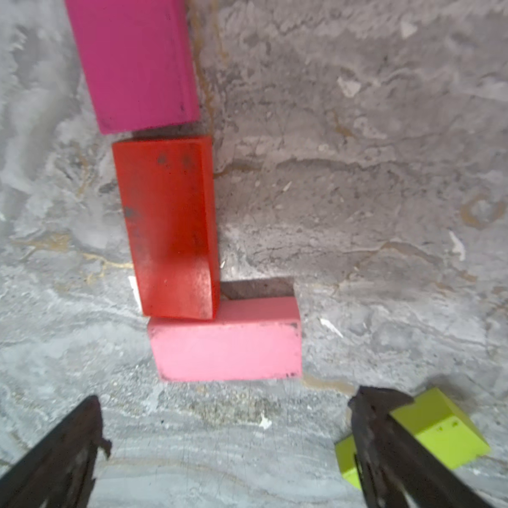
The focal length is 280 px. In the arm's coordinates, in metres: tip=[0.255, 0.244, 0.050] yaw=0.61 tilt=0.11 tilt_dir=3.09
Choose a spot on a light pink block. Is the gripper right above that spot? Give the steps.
Light pink block: pixel (225, 347)
Spot straight below the gripper: (235, 364)
Error right in the image ≈ -0.003 m
Error up in the image ≈ 0.008 m
Image right, in the arm's axes = (cos(yaw), sin(yaw)) = (cos(0.61), sin(0.61)) = (0.820, 0.573)
Image up, in the arm's axes = (-sin(yaw), cos(yaw)) = (-0.573, 0.820)
Move = error right * image right + error up * image up = -0.003 * (0.820, 0.573) + 0.008 * (-0.573, 0.820) = (-0.007, 0.005) m
New position = tip + move = (0.255, 0.244) + (-0.007, 0.005) = (0.248, 0.249) m
Distance to move = sqrt((-0.007)^2 + 0.005^2) = 0.009 m
Lined up (within 0.02 m)? 0.009 < 0.02, so yes
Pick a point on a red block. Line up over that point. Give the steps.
Red block: pixel (168, 225)
Spot straight below the gripper: (235, 364)
Error right in the image ≈ -0.023 m
Error up in the image ≈ 0.055 m
Image right, in the arm's axes = (cos(yaw), sin(yaw)) = (cos(0.61), sin(0.61)) = (0.820, 0.573)
Image up, in the arm's axes = (-sin(yaw), cos(yaw)) = (-0.573, 0.820)
Move = error right * image right + error up * image up = -0.023 * (0.820, 0.573) + 0.055 * (-0.573, 0.820) = (-0.050, 0.032) m
New position = tip + move = (0.255, 0.244) + (-0.050, 0.032) = (0.205, 0.276) m
Distance to move = sqrt((-0.050)^2 + 0.032^2) = 0.059 m
Already lined up (within 0.02 m)? 0.059 >= 0.02, so no
